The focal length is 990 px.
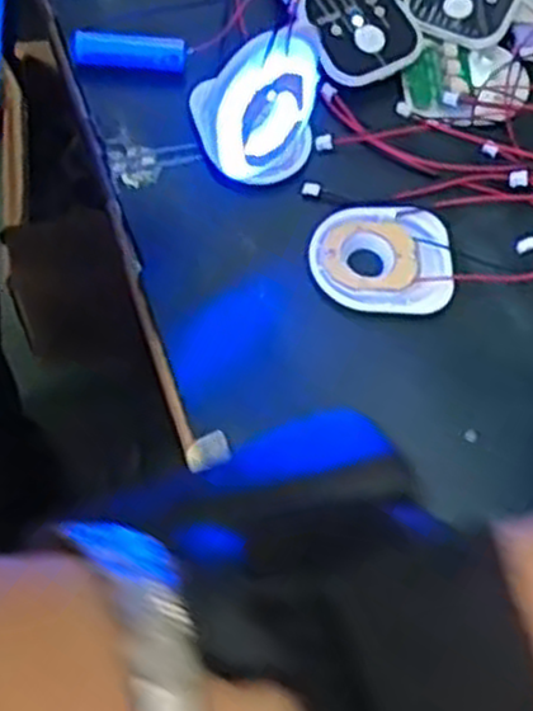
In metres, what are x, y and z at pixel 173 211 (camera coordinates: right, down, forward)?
(-0.041, -0.063, 0.429)

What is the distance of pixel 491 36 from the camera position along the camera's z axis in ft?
1.52

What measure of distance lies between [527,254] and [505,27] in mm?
121

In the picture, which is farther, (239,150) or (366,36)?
(366,36)

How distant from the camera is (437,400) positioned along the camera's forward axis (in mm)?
411

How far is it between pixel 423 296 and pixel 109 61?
17.3cm

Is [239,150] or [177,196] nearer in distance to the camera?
[239,150]

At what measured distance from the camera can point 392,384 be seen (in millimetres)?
412

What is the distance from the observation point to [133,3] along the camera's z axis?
18.56 inches

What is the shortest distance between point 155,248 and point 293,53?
12.5 centimetres

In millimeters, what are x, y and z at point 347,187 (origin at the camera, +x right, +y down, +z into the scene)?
(36, -76, 448)

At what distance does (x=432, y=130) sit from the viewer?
1.443ft

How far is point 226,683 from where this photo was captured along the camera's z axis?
10.9cm

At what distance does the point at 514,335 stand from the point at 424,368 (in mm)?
40

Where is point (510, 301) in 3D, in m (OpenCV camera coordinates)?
(0.101, -0.023, 0.415)

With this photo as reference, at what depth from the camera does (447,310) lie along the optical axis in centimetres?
41.0

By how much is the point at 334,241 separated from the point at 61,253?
684 millimetres

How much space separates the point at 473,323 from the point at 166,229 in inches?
5.37

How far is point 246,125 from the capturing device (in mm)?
336

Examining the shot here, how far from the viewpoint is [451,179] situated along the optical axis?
438mm
